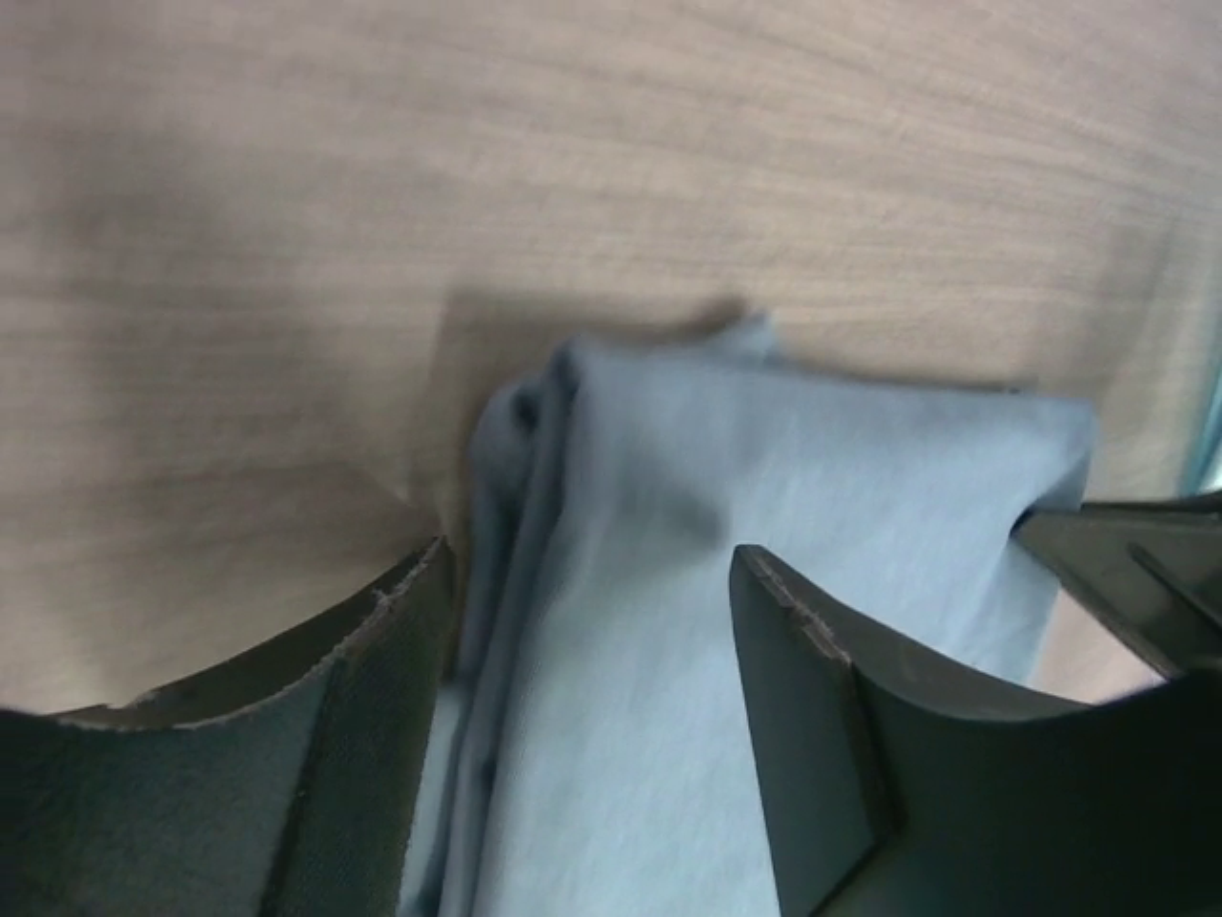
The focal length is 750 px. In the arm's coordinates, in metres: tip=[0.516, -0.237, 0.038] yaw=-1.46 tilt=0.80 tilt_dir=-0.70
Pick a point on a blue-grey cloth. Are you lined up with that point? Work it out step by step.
Blue-grey cloth: at (625, 467)
Where the gripper would land, going straight down: (595, 554)
Gap right in the picture ≈ 0.004 m
Gap up in the picture ≈ 0.019 m
Picture right, in the arm's axes = (cos(yaw), sin(yaw)) = (cos(-1.46), sin(-1.46)) = (0.111, -0.994)
Picture up, in the arm's axes = (-sin(yaw), cos(yaw)) = (0.994, 0.111)
Move = gap right × picture right + gap up × picture up = 0.004 × (0.111, -0.994) + 0.019 × (0.994, 0.111) = (0.019, -0.002) m
Goal = tip + move = (0.516, -0.237) + (0.019, -0.002) = (0.535, -0.239) m
Distance to move = √(0.019² + (-0.002)²) = 0.019 m
Lined up (within 0.02 m)? 0.019 < 0.02, so yes
